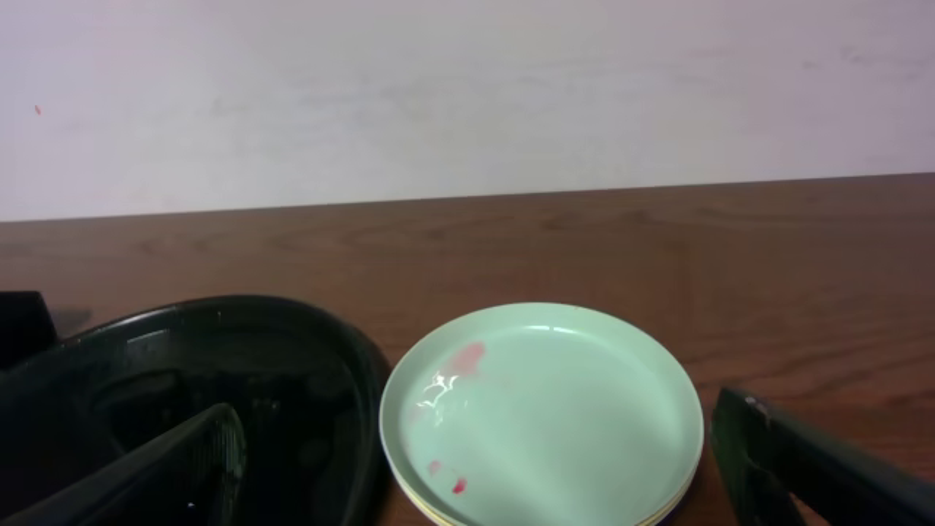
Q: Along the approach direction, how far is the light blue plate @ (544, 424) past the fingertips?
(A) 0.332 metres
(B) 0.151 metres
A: (B) 0.151 metres
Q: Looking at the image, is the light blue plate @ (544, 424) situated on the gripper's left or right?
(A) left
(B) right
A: (B) right
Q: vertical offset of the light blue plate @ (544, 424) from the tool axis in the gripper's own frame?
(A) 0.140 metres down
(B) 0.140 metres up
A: (A) 0.140 metres down
